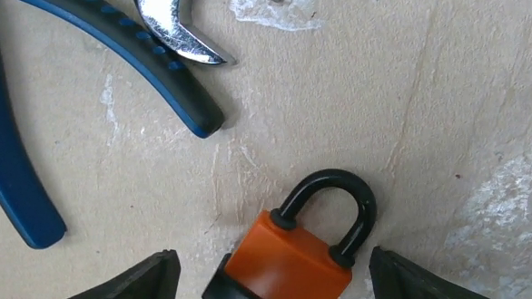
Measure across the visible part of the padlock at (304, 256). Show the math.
Actual span ≈ 4.2 cm
Opposite edges: (253, 224), (348, 284)
Apparent span = √((348 - 253)² + (284 - 224)²) = 112 px
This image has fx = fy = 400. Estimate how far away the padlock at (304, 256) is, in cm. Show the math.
Distance = focal length · actual span / apparent span = 400 · 4.2 / 112 = 15.0 cm
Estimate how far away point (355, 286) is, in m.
0.16
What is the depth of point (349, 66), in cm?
13.5
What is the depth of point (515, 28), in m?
0.12
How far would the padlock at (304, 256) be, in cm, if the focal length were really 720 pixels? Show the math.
Distance = focal length · actual span / apparent span = 720 · 4.2 / 112 = 27.0 cm
